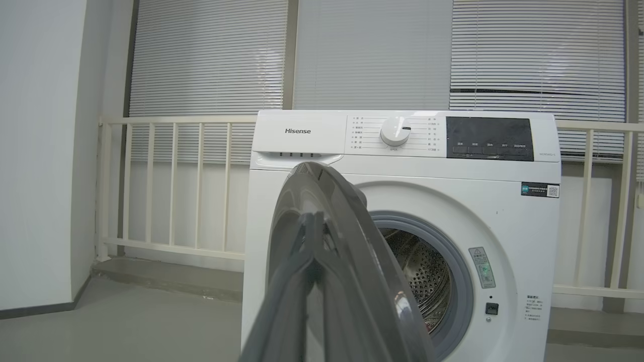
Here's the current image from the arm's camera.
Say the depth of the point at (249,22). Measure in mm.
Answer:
1322 millimeters
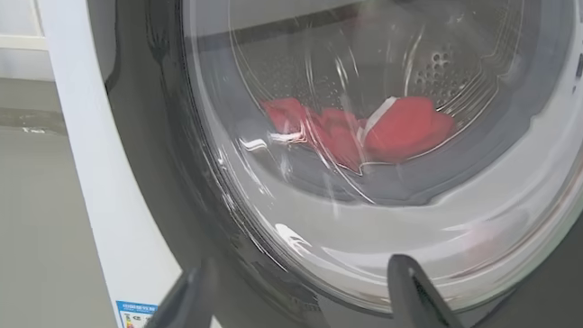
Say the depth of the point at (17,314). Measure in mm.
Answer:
669 millimeters
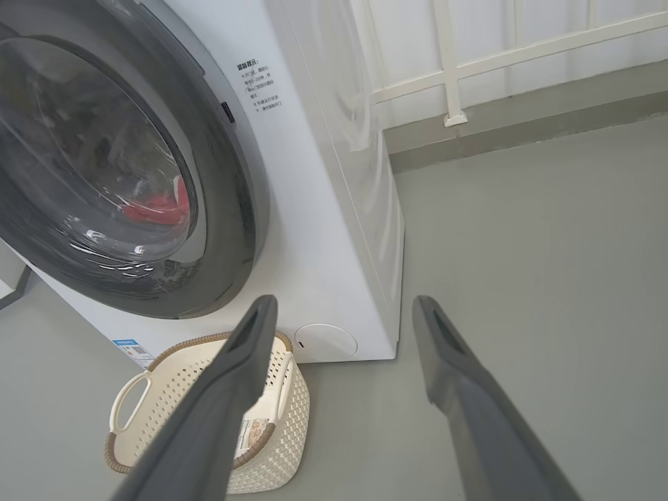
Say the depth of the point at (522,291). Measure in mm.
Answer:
589 millimeters
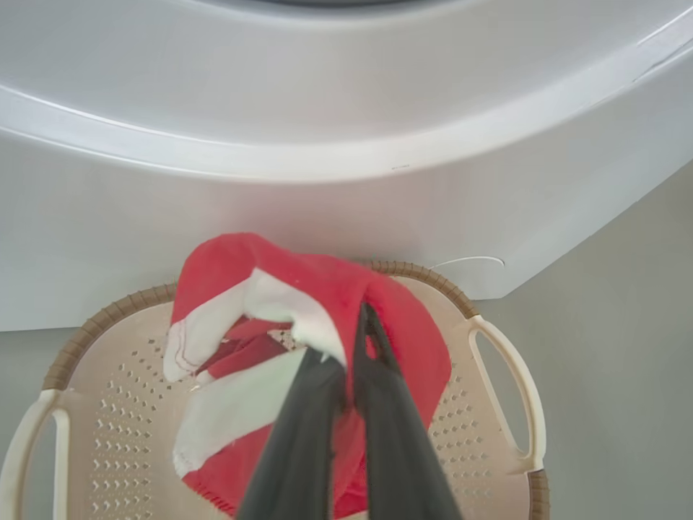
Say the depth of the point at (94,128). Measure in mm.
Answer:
150 millimeters
